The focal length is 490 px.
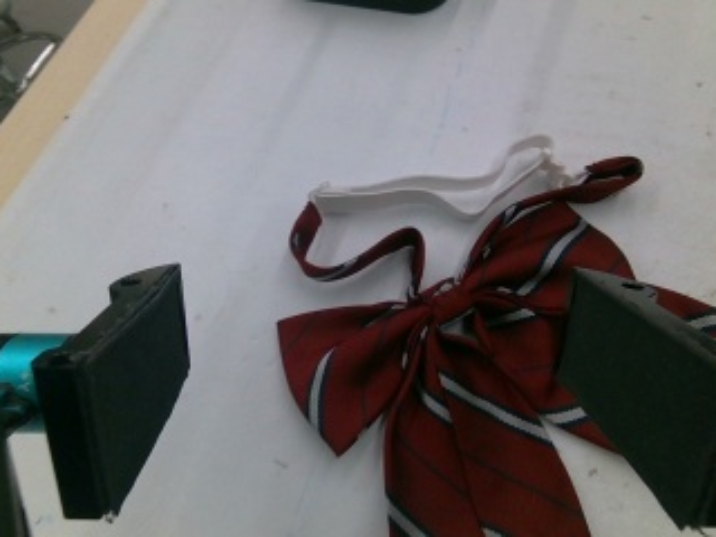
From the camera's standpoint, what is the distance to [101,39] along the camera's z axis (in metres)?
0.31

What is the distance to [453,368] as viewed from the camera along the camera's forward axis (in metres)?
0.17

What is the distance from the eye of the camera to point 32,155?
279 millimetres

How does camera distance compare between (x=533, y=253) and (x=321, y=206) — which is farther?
(x=321, y=206)

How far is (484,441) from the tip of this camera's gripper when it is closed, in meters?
0.09

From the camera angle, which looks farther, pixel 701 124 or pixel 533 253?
pixel 701 124

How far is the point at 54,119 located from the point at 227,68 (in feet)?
0.40

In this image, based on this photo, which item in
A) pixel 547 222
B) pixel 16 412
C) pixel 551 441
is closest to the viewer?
pixel 16 412

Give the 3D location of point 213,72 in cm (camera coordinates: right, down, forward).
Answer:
(-8.0, -10.8, 26.2)

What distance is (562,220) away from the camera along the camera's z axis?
0.19 metres

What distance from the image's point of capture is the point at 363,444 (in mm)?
177

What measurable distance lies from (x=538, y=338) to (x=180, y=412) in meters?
0.14

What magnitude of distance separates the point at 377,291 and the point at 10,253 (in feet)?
0.61

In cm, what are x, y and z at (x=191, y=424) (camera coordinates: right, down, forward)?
(-6.6, 6.1, 18.7)

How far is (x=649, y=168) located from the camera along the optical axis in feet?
0.68

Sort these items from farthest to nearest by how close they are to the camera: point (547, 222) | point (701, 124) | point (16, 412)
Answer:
point (701, 124) > point (547, 222) > point (16, 412)

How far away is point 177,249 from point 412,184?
0.11 metres

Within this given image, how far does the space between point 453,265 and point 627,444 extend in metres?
0.12

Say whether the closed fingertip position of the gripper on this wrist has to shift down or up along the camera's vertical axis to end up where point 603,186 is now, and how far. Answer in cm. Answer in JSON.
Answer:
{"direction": "up", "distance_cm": 3.9}

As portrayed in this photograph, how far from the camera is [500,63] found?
239 mm

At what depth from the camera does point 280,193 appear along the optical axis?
225 mm

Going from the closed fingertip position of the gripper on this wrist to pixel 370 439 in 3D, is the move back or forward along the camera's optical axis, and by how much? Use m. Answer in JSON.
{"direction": "forward", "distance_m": 0.064}

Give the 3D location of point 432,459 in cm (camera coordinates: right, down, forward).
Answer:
(2.5, 6.6, 16.9)

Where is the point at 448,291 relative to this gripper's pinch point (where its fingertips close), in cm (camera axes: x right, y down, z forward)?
(3.1, 0.1, 6.4)

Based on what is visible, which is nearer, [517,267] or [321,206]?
[517,267]

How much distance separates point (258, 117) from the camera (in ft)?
0.81

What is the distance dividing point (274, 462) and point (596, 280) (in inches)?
5.23
